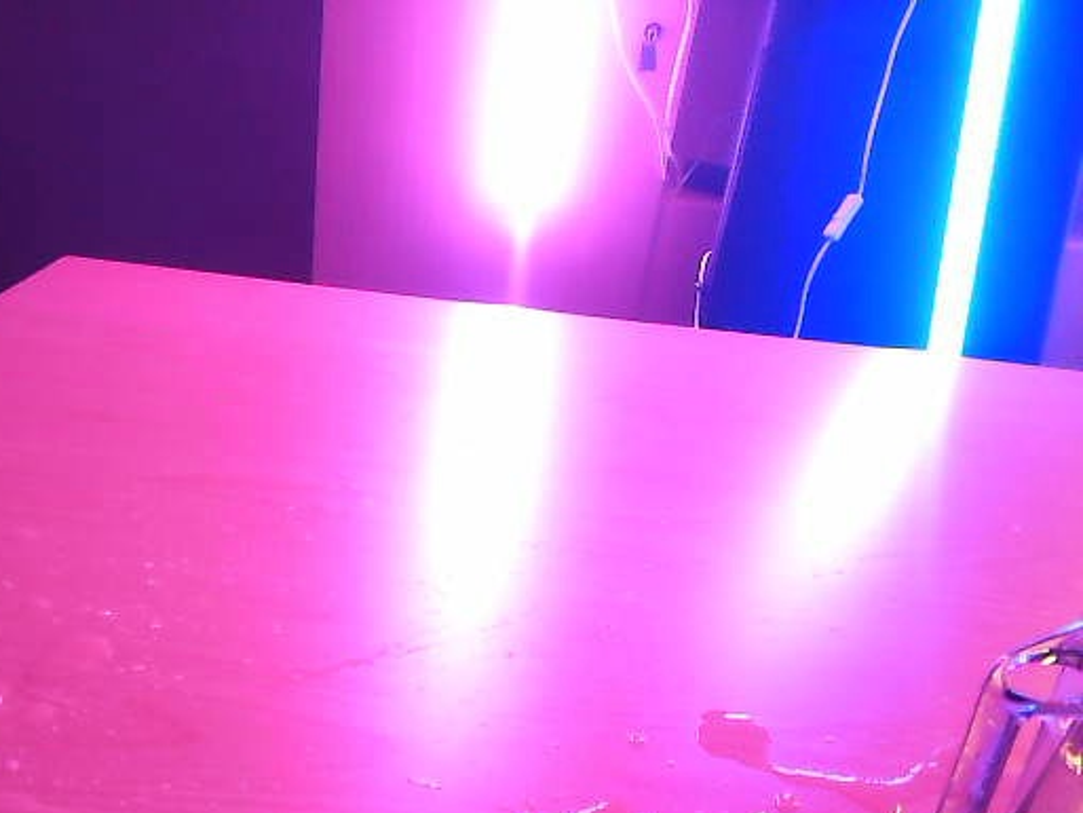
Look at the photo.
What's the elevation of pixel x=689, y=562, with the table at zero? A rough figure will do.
Measured up from the table, pixel x=689, y=562 is at 0 inches.

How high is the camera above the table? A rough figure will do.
The camera is 9 inches above the table.

